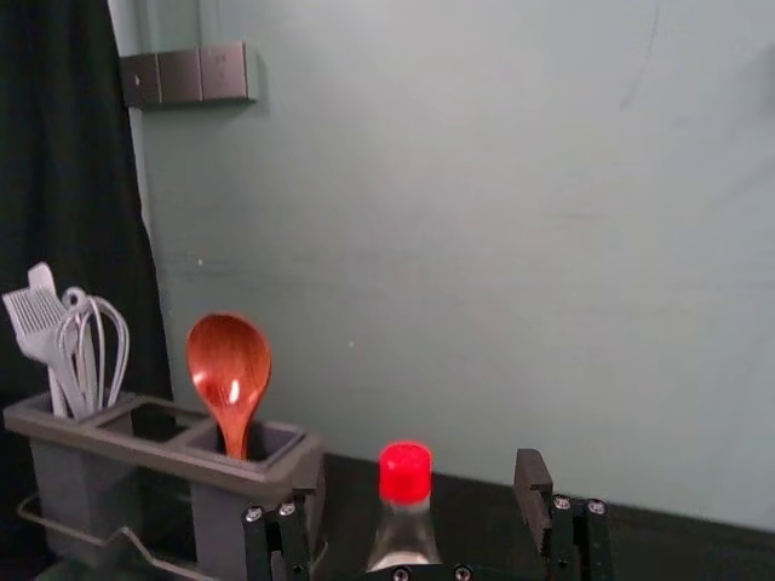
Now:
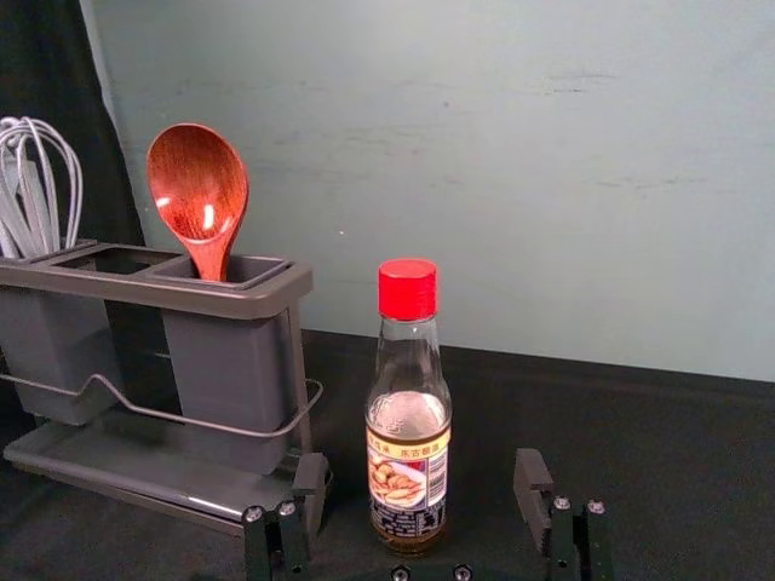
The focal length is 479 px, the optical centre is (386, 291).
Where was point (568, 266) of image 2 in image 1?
[570, 385]
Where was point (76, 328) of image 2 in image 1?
[109, 476]
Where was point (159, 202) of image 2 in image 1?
[195, 377]
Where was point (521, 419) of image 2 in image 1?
[518, 565]
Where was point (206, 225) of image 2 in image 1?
[233, 397]
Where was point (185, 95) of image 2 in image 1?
[215, 216]
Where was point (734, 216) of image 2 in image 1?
[726, 344]
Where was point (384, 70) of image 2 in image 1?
[395, 203]
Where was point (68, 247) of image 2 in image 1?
[110, 403]
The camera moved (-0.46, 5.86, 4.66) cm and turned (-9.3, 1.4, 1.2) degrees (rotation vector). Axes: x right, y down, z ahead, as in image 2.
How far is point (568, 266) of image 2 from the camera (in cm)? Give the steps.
Match in image 1: (570, 385)
Lens distortion: small
With the camera's turn undone = (570, 385) rotated by (9.3, -1.4, -1.2) degrees = (555, 302)
Parallax in y = 302 − 266 = 36 px
Pixels from centre = 302 − 291 = 11 px
Depth = (focal length × move down − pixels from centre × move ahead) / parallax = (479 × 5.86 − 11 × 4.66) / 36 = (2806.94 − 51.26) / 36 = 2755.68 / 36 = 76.5 cm
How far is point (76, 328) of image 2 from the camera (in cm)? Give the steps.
Match in image 1: (109, 476)
Lens distortion: small
With the camera's turn undone = (109, 476) rotated by (9.3, -1.4, -1.2) degrees = (110, 399)
Parallax in y = 399 − 328 = 71 px
Pixels from centre = 399 − 291 = 108 px
Depth = (focal length × move down − pixels from centre × move ahead) / parallax = (479 × 5.86 − 108 × 4.66) / 71 = (2806.94 − 503.28) / 71 = 2303.66 / 71 = 32.4 cm
